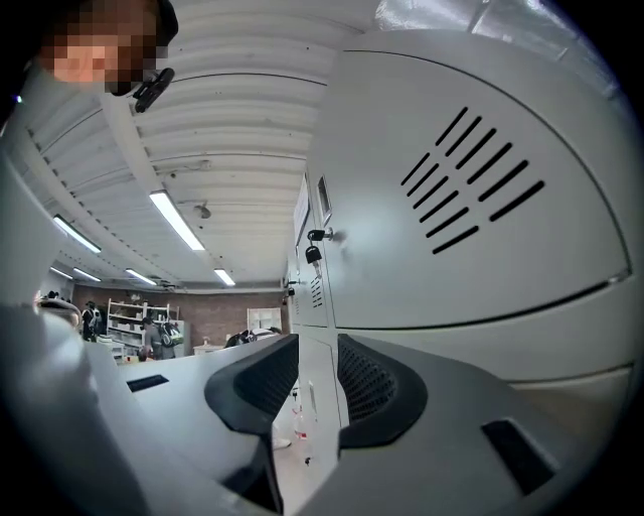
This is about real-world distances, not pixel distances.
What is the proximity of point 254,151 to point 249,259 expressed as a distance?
2.412m

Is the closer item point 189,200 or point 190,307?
point 189,200

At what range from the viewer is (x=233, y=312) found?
4.158 m

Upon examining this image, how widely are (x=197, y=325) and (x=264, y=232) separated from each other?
391.1 cm

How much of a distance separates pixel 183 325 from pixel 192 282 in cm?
131.8

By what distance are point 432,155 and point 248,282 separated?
16.531 ft

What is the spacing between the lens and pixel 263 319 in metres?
4.281

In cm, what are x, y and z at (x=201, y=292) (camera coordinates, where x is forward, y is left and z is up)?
(399.3, 366.5, -101.0)

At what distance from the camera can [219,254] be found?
2818mm

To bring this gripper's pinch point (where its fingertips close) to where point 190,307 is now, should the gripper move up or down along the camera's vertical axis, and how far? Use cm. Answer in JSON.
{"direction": "down", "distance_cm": 142.8}

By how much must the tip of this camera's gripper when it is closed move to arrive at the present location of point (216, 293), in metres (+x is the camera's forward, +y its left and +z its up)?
(4.098, 3.224, -0.999)

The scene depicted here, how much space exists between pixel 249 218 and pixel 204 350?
166.47 inches

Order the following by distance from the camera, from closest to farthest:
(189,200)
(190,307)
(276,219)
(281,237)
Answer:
(189,200), (276,219), (281,237), (190,307)

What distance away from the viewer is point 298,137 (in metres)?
1.150

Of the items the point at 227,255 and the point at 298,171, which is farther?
the point at 227,255

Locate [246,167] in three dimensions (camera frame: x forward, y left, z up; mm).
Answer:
(1328, 752, 943)

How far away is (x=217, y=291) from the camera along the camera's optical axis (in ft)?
13.560

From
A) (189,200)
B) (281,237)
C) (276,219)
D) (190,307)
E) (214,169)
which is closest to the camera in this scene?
(214,169)

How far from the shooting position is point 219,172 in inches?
50.93

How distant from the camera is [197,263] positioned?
295.3cm

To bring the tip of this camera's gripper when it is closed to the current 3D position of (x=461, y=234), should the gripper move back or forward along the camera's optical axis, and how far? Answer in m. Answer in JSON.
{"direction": "back", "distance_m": 0.055}

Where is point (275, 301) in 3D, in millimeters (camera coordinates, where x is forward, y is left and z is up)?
(4646, 1415, -1321)

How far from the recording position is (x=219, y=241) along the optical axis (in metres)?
2.415

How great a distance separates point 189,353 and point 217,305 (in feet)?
5.640

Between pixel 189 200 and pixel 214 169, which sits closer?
pixel 214 169

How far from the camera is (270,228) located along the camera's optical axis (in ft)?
7.697

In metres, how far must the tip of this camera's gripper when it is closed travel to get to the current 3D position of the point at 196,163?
1.880
